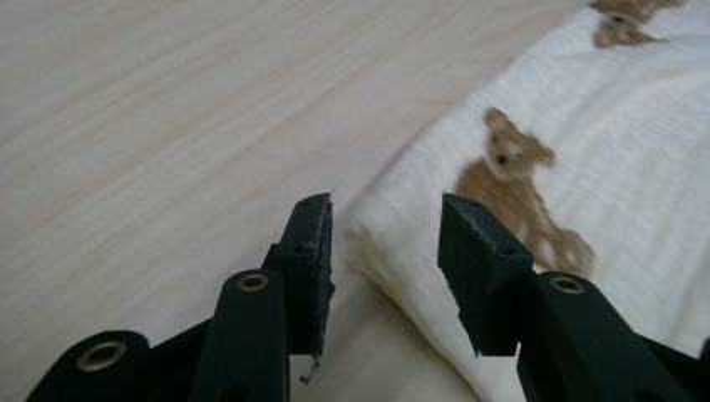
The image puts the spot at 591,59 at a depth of 20 cm.
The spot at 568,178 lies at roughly 17 cm from the camera.
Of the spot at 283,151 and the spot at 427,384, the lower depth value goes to the spot at 427,384.
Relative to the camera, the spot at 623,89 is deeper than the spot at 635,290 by 5 cm.
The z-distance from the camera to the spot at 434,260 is 14 cm.
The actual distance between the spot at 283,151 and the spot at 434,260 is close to 8 cm.
